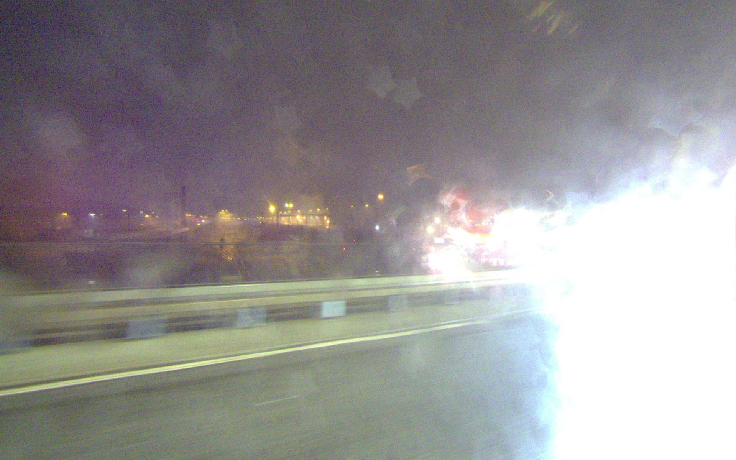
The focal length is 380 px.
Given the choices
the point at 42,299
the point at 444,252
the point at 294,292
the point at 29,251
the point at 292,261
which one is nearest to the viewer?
the point at 42,299

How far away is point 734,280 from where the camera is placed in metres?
7.82

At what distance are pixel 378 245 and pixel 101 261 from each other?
605 cm

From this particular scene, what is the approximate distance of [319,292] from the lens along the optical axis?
19.1 feet

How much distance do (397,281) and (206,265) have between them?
402 cm

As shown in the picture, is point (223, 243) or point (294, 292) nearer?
point (294, 292)

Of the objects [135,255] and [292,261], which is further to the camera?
[292,261]

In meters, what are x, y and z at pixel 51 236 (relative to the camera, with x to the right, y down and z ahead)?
(-5.38, 0.06, 6.36)

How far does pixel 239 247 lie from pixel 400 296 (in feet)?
11.8

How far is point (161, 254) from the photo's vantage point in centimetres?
738

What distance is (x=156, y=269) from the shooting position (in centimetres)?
725

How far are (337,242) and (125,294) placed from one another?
5268 mm

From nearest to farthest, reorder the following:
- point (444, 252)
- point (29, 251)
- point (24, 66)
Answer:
1. point (24, 66)
2. point (29, 251)
3. point (444, 252)

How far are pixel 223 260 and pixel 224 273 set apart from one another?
133 cm

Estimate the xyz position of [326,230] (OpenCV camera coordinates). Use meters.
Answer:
(-7.98, -0.47, 68.43)

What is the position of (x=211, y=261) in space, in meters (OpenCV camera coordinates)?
(-3.25, 0.56, 7.72)

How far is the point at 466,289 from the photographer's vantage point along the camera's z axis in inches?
348

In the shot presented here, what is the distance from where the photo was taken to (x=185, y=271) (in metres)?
7.51

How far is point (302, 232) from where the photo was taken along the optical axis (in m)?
45.1

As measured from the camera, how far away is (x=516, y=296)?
849 cm

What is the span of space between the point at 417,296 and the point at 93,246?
6210 millimetres

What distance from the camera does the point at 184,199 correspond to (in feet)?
180

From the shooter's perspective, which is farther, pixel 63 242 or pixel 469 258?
pixel 469 258
